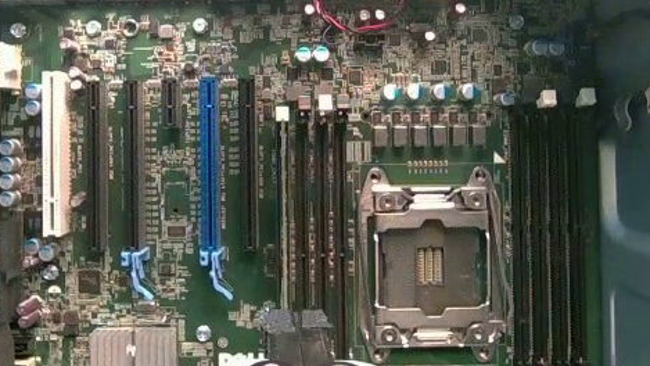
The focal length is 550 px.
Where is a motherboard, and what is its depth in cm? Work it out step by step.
Location: (229, 167)
Edge pixels: (8, 207), (594, 191)
Apparent size = √((594 − 8)² + (207 − 191)²) = 586 px
Physical size ≈ 32.0 cm
Distance = focal length × physical size / apparent size = 550 × 32.0 / 586 = 30.0 cm
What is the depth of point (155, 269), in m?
0.30
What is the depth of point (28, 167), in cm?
30.0
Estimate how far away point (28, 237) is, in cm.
29.6
